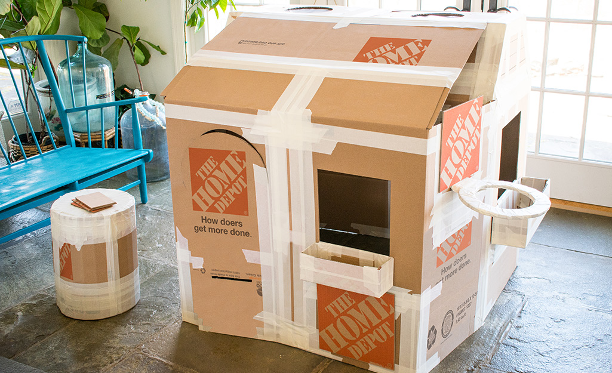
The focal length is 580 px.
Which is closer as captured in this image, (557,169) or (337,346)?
(337,346)

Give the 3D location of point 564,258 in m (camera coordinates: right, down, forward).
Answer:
(1.12, 0.31, 2.52)

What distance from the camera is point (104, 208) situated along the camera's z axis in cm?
206

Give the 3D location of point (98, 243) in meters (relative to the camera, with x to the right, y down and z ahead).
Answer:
(-0.72, 0.20, 2.01)

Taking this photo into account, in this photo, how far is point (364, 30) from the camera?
1835mm

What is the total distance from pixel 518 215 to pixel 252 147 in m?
0.77

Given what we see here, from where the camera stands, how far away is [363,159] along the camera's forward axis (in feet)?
5.25

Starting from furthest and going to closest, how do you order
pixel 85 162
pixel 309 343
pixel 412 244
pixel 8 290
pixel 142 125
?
pixel 142 125 → pixel 85 162 → pixel 8 290 → pixel 309 343 → pixel 412 244

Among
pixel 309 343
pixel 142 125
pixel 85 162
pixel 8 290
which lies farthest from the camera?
pixel 142 125

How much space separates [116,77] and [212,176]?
9.02ft

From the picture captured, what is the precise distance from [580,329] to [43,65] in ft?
8.90

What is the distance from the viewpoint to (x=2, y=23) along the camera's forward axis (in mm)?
3467

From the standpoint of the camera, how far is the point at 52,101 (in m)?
3.86

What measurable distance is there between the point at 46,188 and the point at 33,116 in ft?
6.29

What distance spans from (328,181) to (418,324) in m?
0.86

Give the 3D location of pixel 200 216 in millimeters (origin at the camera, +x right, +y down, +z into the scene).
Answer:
(-340, 96, 1878)

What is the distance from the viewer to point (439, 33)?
1.74m

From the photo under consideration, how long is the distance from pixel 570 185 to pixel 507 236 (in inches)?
52.2

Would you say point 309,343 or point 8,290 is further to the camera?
point 8,290

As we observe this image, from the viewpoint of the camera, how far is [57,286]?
212 cm

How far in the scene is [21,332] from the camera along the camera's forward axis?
204 centimetres

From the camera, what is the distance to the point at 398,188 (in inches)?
61.9

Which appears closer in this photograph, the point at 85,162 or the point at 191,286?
the point at 191,286
